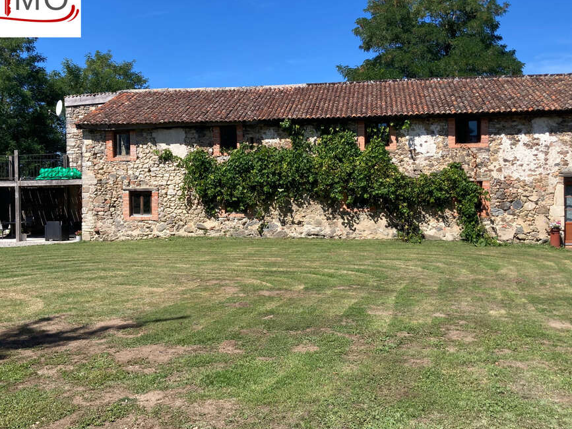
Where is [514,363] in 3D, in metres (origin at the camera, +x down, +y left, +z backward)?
(1.53, -2.34, -4.92)

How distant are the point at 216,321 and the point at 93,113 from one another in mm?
16827

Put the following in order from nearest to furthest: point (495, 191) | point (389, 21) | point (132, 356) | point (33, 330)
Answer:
point (132, 356), point (33, 330), point (495, 191), point (389, 21)

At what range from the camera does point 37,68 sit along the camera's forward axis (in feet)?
120

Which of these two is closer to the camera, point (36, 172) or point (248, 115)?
point (248, 115)

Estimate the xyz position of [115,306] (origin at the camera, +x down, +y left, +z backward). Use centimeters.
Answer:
(148, 275, -757)

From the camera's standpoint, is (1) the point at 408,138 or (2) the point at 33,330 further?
(1) the point at 408,138

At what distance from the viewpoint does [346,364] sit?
4895 mm

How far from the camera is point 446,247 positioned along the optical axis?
1589cm

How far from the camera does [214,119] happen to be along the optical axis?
60.8ft

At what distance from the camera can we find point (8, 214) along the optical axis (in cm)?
2462

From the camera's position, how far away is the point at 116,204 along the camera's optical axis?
19.9m

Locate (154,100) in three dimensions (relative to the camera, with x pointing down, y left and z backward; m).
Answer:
(-5.10, 5.89, -21.02)

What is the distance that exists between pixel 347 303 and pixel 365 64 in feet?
102

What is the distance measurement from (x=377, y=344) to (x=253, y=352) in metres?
1.47

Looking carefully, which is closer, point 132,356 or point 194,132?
point 132,356

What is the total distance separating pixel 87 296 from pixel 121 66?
4104 centimetres

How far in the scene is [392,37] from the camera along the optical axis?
3461 centimetres

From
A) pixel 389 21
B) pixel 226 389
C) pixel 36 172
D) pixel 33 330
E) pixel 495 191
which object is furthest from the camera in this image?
pixel 389 21

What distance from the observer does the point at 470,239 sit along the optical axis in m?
17.3

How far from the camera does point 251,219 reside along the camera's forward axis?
19045 mm

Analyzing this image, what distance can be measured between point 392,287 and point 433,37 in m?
29.4

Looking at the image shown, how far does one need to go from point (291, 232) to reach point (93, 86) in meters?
30.9
